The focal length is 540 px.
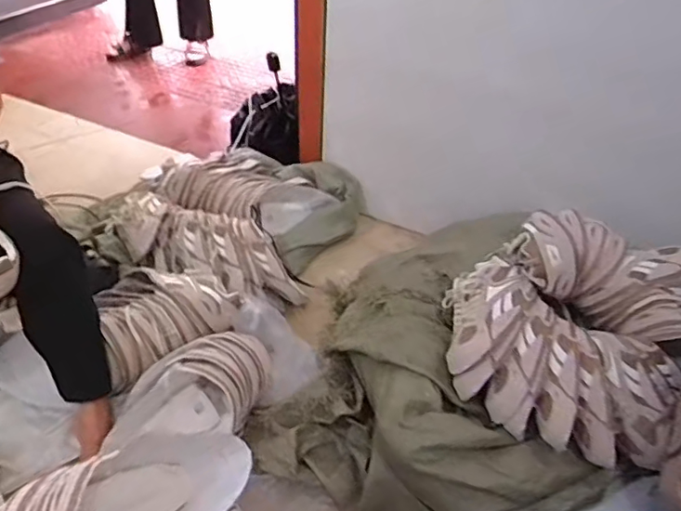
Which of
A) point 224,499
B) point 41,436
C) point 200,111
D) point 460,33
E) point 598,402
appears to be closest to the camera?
point 224,499

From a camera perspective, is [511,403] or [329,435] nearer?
[511,403]

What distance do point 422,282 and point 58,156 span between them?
1364 millimetres

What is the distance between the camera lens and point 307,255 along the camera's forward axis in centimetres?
144.0

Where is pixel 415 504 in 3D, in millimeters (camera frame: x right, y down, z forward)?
(131, 434, 946)

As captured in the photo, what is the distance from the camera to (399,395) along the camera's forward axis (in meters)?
0.91

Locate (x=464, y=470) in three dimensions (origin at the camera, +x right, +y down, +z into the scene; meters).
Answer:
(0.197, 0.341, 0.861)

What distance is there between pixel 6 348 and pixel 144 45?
188.7cm

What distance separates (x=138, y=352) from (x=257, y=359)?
0.782ft

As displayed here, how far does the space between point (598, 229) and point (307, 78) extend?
868 millimetres

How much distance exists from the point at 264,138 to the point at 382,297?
772 mm

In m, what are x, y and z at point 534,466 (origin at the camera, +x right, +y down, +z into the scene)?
(0.312, 0.340, 0.876)

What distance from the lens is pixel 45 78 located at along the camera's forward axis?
2.38m

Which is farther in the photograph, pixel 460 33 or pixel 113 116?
pixel 113 116

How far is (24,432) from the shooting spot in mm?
1050

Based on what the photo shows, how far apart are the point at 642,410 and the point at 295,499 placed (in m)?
0.61

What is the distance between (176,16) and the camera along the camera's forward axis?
100.04 inches

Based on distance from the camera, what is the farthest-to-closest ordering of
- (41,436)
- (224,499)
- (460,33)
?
(460,33) > (41,436) > (224,499)

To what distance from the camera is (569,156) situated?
178.7 cm

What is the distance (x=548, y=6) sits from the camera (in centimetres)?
158.8

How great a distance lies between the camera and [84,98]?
241.9cm

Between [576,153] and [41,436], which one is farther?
[576,153]

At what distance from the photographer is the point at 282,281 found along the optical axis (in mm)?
1288
